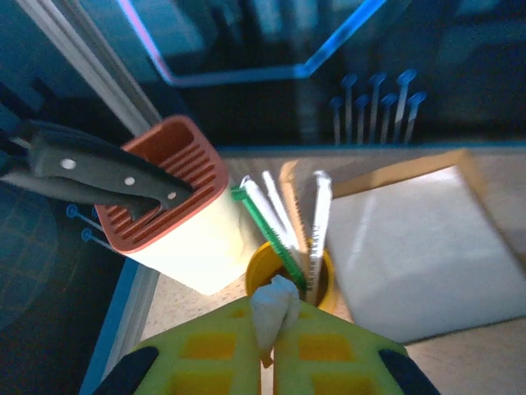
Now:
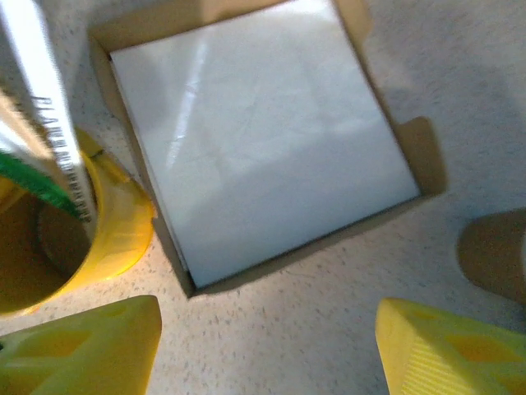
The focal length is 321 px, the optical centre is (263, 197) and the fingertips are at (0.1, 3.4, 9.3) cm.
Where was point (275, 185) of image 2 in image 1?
[420, 289]
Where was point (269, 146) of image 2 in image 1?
[415, 262]
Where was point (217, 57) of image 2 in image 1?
[381, 206]
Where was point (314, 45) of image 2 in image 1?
[446, 200]
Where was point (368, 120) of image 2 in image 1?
[491, 249]
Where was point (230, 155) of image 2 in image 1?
[388, 265]
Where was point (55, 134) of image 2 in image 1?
[315, 241]
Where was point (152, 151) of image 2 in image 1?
[339, 258]
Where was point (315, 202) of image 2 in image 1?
[451, 304]
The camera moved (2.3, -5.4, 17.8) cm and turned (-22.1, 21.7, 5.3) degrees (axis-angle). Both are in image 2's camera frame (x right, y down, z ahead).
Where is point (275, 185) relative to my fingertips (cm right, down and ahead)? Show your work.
Same point in image 1: (420, 289)
Lens distortion: small
Without the rotation = (420, 289) rotated by (22.1, -21.7, -5.3) degrees = (286, 151)
Parallax in y = 151 - 185 = -34 px
Pixels from centre = 151 - 197 = -46 px
Depth = (focal length · move down - pixels from centre · move ahead) / parallax = (321 · (-5.4) - (-46) · 17.8) / (-34) = (-1733.4 - (-818.8)) / (-34) = -914.6 / (-34) = 26.9 cm
Right of the camera = (x - centre x) · depth / focal length = (275 - 263) · 26.9 / 321 = 1.0 cm
Down from the camera = (y - centre y) · depth / focal length = (185 - 197) · 26.9 / 321 = -1.0 cm
Offset = (right, down, depth) - fingertips = (1.0, -1.0, 26.9) - (0.1, 3.4, 9.3) = (0.9, -4.4, 17.6) cm
Would closing now pinch that exact spot? no
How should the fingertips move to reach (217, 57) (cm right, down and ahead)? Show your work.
Same point in image 1: (381, 206)
Lens distortion: small
Without the rotation = (381, 206) rotated by (22.1, -21.7, -5.3) degrees = (251, 74)
Parallax in x = 251 - 217 = 34 px
Pixels from centre = 251 - 263 = -12 px
Depth = (focal length · move right - pixels from centre · move ahead) / parallax = (321 · 2.3 - (-12) · 17.8) / 34 = (738.3 - (-213.6)) / 34 = 951.9 / 34 = 28.0 cm
Right of the camera = (x - centre x) · depth / focal length = (217 - 263) · 28.0 / 321 = -4.0 cm
Down from the camera = (y - centre y) · depth / focal length = (57 - 197) · 28.0 / 321 = -12.2 cm
Offset = (right, down, depth) - fingertips = (-4.0, -12.2, 28.0) - (0.1, 3.4, 9.3) = (-4.1, -15.6, 18.7) cm
Would closing now pinch that exact spot? no
